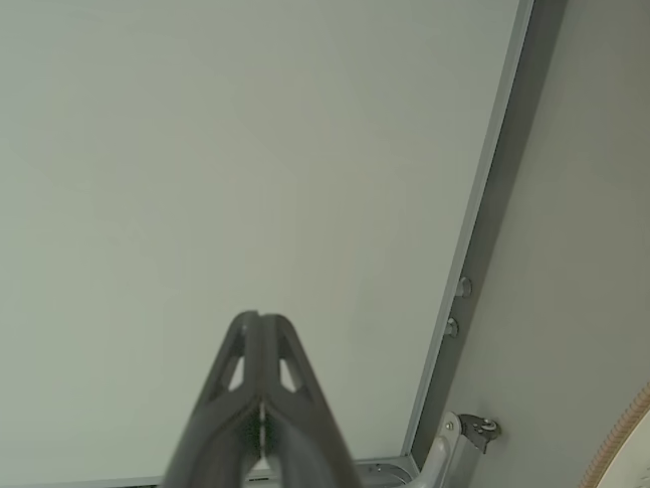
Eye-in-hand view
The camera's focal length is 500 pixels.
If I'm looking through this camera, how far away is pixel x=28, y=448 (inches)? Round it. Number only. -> 32
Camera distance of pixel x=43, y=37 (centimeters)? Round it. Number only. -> 56
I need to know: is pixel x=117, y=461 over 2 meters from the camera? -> no
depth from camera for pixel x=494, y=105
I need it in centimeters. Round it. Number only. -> 74
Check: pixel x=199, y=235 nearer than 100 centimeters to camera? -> yes
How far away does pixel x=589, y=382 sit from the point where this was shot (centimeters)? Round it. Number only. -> 67
